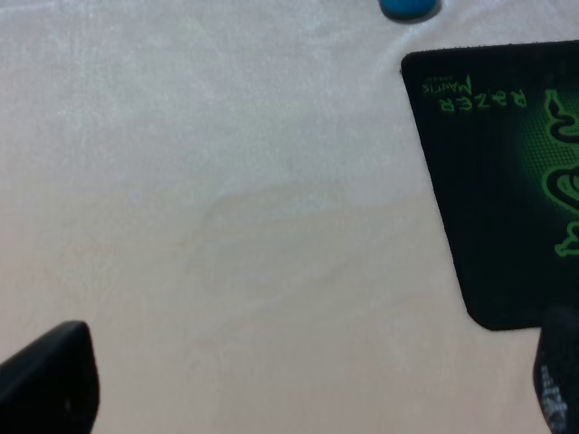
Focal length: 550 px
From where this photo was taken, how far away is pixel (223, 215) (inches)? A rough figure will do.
about 16 in

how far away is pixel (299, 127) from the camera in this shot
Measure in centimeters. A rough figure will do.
about 44 cm

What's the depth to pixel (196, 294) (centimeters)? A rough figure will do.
about 37 cm

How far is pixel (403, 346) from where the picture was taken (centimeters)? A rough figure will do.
about 36 cm

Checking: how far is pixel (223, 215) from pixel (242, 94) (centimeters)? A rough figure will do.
about 12 cm

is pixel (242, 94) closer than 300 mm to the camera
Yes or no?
no

